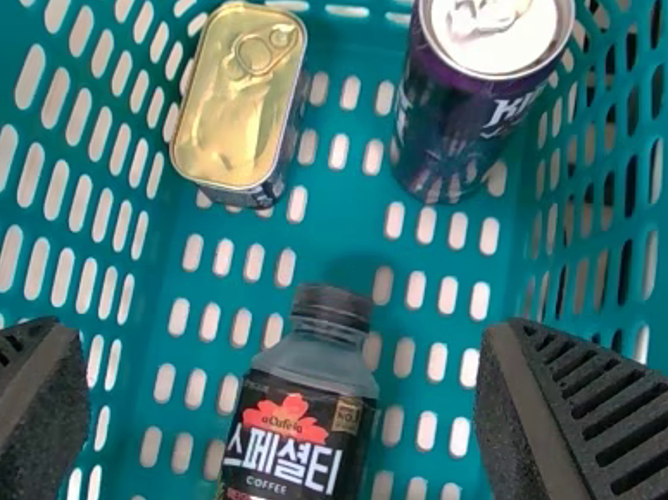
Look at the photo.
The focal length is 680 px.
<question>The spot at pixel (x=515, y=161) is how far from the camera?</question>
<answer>0.387 m</answer>
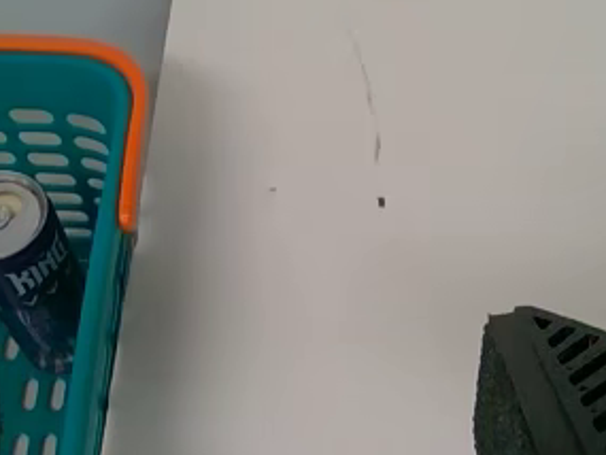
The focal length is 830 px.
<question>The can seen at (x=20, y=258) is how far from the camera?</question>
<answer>0.417 m</answer>
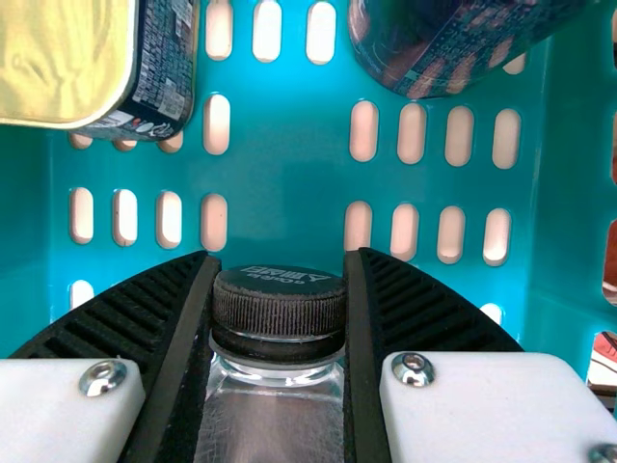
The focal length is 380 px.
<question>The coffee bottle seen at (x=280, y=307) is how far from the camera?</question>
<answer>0.098 m</answer>
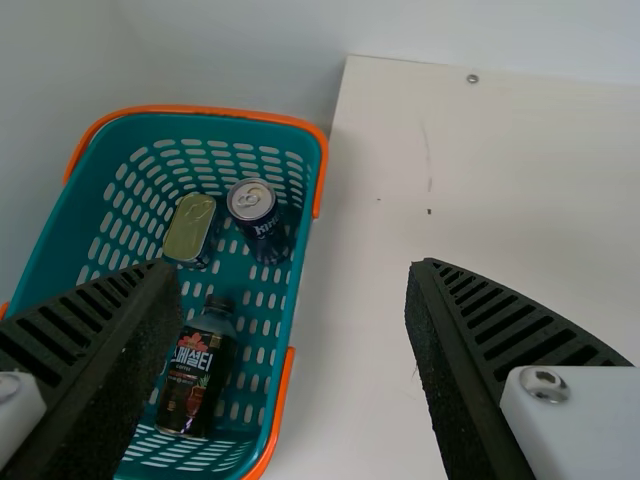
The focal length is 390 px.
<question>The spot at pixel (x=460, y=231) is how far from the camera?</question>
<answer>0.430 m</answer>
